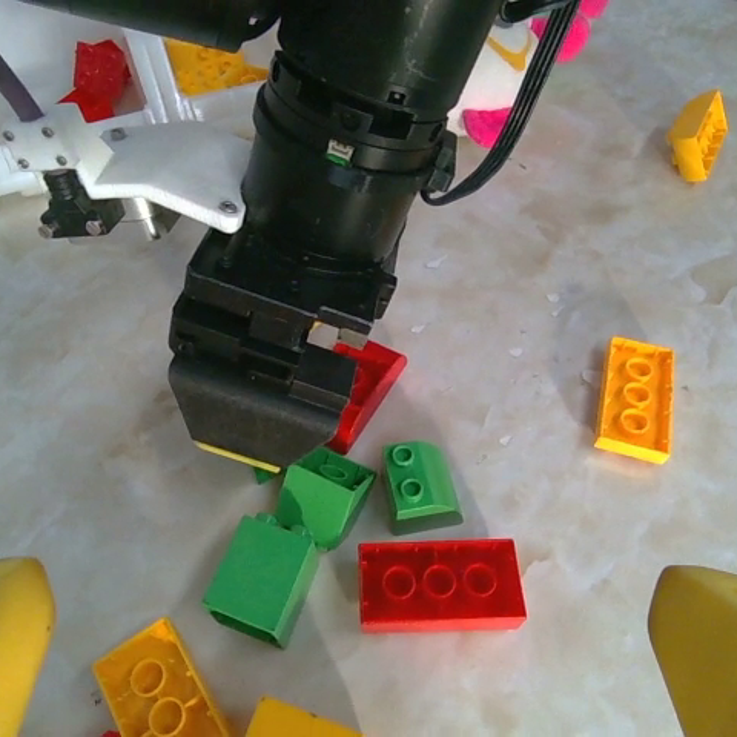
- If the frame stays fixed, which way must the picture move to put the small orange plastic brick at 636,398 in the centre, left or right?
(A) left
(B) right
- A
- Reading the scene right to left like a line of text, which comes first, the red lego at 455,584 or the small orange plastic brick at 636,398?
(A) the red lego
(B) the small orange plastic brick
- B
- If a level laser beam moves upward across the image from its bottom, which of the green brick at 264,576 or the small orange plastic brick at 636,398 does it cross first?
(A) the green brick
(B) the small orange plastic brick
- A
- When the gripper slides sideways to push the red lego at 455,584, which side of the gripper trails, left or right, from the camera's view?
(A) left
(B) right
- A
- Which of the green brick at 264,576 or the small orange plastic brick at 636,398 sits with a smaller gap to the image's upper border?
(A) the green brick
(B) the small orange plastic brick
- B
